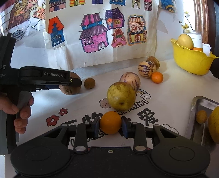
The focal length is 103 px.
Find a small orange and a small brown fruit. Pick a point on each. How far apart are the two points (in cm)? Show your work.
Small orange: at (110, 122), depth ≈ 12.4 cm
Small brown fruit: at (89, 83), depth ≈ 24.9 cm
Difference in the image plane ≈ 8.0 cm
Depth difference = 24.9 - 12.4 = 12.5 cm
Straight-line distance = sqrt(difference in the image plane^2 + depth difference^2) = sqrt(8.0^2 + 12.5^2) = 14.8 cm
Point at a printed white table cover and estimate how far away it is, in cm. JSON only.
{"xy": [76, 104], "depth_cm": 21.5}
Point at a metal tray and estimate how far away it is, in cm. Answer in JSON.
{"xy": [197, 113], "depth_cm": 14.3}
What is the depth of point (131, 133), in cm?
9.6
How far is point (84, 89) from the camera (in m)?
0.257
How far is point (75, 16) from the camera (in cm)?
19.1
